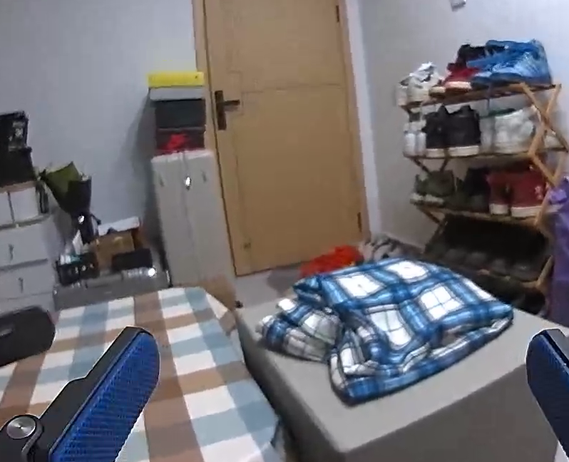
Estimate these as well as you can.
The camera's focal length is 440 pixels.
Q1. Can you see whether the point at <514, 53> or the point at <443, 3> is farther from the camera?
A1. point at <443, 3>

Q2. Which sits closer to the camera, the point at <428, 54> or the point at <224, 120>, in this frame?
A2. point at <428, 54>

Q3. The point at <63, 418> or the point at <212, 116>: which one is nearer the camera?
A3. point at <63, 418>

